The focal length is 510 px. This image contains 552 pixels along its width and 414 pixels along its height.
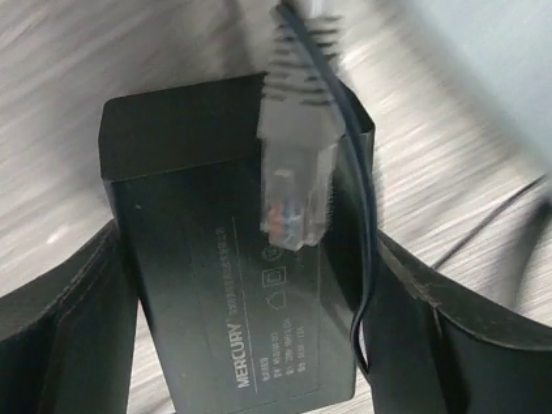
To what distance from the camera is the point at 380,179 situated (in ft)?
0.540

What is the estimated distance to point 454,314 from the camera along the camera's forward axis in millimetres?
84

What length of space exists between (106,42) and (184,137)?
35 mm

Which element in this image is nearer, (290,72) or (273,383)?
(290,72)

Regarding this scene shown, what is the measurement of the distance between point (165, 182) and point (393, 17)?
0.074m

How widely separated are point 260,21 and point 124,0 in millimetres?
33

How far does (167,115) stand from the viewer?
121 millimetres

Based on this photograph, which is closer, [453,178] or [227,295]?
[227,295]

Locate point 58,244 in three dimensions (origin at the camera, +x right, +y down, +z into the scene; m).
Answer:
(-0.068, 0.012, 0.159)

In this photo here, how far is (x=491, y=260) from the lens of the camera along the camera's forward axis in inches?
7.84

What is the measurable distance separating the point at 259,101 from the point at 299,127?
0.029m

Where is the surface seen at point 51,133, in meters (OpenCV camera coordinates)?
(-0.061, -0.020, 0.136)

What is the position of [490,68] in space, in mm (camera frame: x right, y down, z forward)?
(46, -30, 110)

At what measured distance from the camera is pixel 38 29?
0.118m

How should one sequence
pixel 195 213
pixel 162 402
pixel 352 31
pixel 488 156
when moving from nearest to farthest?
1. pixel 162 402
2. pixel 195 213
3. pixel 352 31
4. pixel 488 156

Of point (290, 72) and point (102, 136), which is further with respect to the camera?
point (102, 136)

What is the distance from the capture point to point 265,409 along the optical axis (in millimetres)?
158

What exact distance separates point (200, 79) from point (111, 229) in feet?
0.148

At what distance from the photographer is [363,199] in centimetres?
11.0

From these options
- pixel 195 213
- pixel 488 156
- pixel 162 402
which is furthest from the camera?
pixel 488 156

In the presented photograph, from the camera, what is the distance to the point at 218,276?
0.123 metres

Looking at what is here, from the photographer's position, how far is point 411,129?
0.155 meters
